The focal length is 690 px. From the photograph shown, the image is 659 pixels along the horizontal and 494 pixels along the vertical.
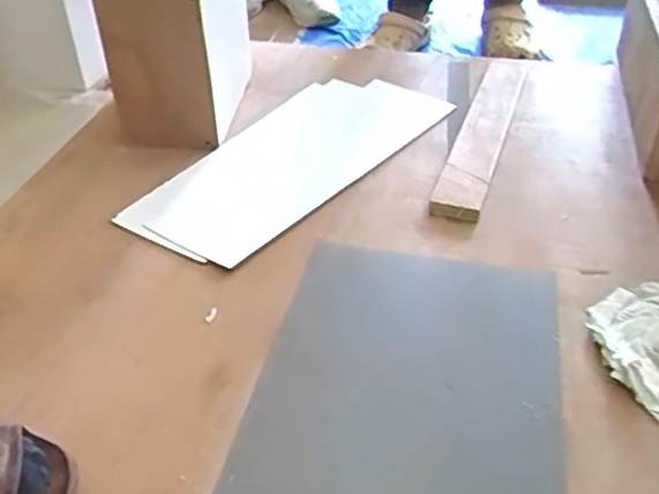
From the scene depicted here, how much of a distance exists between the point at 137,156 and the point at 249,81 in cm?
27.1

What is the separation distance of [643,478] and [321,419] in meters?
0.266

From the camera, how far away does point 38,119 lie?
137.3cm

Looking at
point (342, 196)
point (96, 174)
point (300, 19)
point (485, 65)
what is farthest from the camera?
point (300, 19)

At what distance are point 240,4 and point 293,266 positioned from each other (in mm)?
593

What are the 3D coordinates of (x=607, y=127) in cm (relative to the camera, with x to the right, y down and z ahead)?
(37.9, -16.3, 95.4)

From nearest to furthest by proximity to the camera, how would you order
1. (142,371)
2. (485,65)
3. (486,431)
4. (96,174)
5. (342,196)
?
(486,431) → (142,371) → (342,196) → (96,174) → (485,65)

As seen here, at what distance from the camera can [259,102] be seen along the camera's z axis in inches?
43.42

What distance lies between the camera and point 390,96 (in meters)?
1.103

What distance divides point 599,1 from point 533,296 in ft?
3.050

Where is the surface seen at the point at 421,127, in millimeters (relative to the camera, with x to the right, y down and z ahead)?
(145, -188, 1087)

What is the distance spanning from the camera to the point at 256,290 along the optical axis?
2.485 ft

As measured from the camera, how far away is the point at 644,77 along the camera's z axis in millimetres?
835

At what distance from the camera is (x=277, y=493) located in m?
0.558

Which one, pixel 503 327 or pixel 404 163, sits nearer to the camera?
pixel 503 327

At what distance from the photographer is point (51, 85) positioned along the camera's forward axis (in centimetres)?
136.3

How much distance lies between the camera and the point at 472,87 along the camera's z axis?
1.132m

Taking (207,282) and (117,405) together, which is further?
(207,282)

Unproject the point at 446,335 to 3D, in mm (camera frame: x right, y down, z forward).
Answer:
(115, 87, 685)

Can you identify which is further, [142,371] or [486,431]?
[142,371]

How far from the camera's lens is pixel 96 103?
54.10 inches

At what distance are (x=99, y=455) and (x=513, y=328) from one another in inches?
16.07

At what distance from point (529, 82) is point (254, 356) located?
658mm
